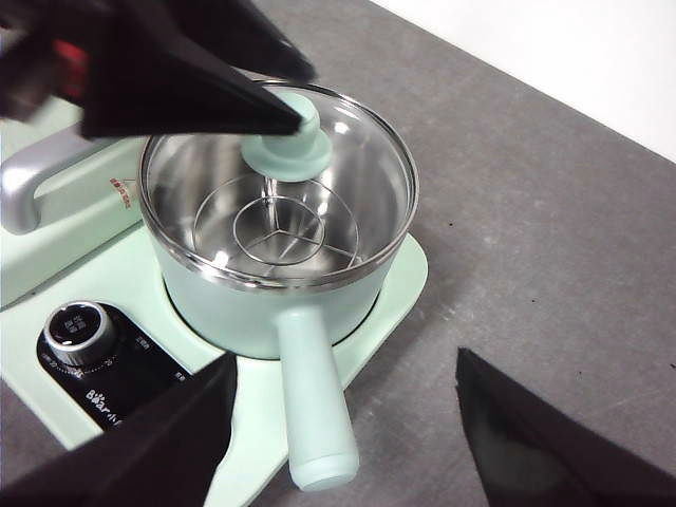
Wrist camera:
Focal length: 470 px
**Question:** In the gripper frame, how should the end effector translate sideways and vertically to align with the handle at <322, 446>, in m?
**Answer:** Left by 0.011m; down by 0.083m.

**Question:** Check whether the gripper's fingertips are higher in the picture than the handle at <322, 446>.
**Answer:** Yes.

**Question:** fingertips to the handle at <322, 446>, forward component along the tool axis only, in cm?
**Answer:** 6.0cm.

